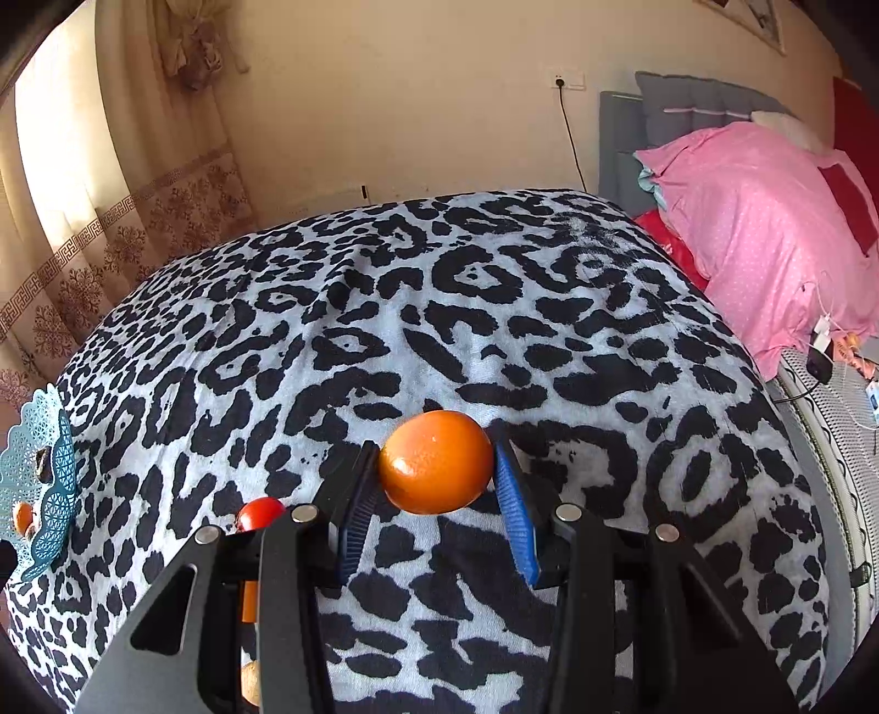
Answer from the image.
**Question:** To nest the smaller orange @ column 438, row 459 onto the red tomato @ column 261, row 512, which horizontal direction must the smaller orange @ column 438, row 459 move as the camera sees it: right or left?
**Answer:** left

**Question:** If the photo were cut vertically halfway between the red tomato @ column 261, row 512 and the smaller orange @ column 438, row 459, would the red tomato @ column 261, row 512 be on the right or left piece?
**Answer:** left

